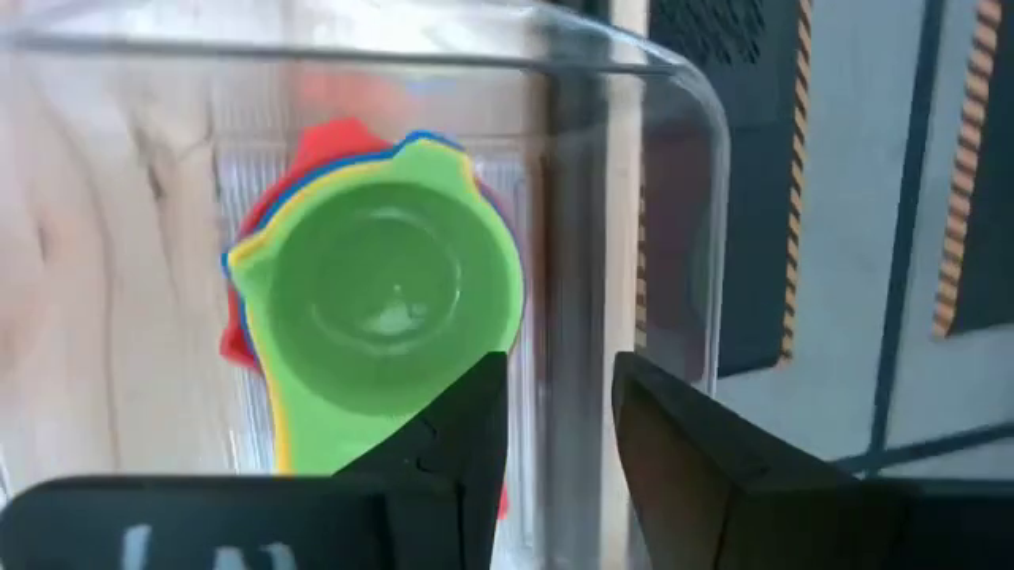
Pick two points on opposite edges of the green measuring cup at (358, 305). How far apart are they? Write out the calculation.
Physical span ≈ 7.3 cm
Opposite edges: (260, 360), (505, 224)
Apparent span = √((505 − 260)² + (360 − 224)²) = 280 px
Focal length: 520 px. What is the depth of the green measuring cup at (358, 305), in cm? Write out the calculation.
Distance = focal length × physical span / apparent span = 520 × 7.3 / 280 = 13.6 cm
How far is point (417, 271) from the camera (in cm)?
15.2
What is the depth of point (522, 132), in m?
0.21
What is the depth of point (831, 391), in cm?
140.4
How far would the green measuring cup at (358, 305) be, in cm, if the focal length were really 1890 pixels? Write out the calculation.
Distance = focal length × physical span / apparent span = 1890 × 7.3 / 280 = 49.3 cm
